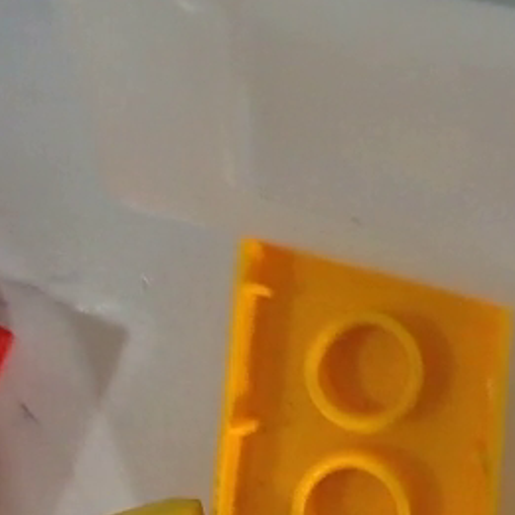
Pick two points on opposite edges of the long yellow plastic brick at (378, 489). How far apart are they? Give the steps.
Physical size ≈ 3.0 cm
Edges: (217, 476), (495, 499)
Size in pixels = √((495 - 217)² + (499 - 476)²) = 279 px
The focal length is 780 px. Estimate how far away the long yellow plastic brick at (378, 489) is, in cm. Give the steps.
Depth = focal length × physical size / size in pixels = 780 × 3.0 / 279 = 8.4 cm
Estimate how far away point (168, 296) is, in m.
0.10
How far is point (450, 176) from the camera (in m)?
0.06
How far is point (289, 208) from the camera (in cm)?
6.9
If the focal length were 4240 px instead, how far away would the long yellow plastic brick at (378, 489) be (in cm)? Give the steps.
Depth = focal length × physical size / size in pixels = 4240 × 3.0 / 279 = 45.6 cm
